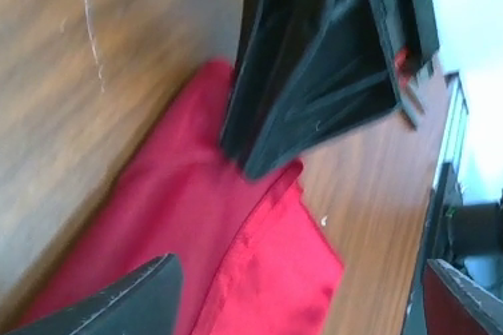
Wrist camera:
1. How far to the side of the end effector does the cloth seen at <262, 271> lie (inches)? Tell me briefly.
For the cloth seen at <262, 271>: 1.0 in to the left.
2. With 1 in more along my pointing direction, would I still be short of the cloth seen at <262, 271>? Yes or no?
yes
